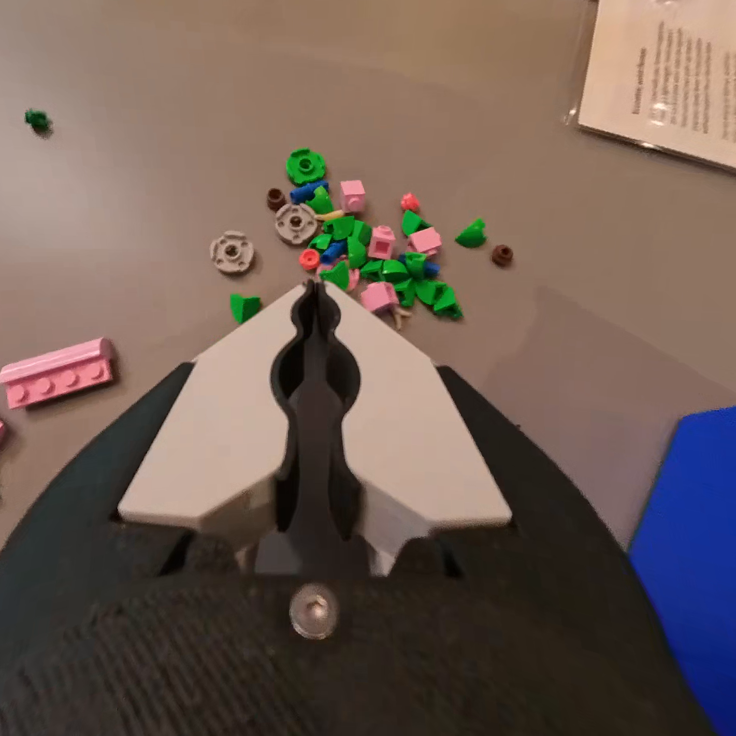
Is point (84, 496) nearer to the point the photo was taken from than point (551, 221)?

yes

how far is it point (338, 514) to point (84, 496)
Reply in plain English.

46 millimetres or so.

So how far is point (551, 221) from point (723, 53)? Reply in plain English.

I get 129 millimetres.

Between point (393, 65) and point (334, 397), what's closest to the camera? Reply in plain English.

That's point (334, 397).

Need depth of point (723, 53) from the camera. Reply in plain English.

Estimated at 202 millimetres.

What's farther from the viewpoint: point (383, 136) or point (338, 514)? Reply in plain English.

That would be point (383, 136).

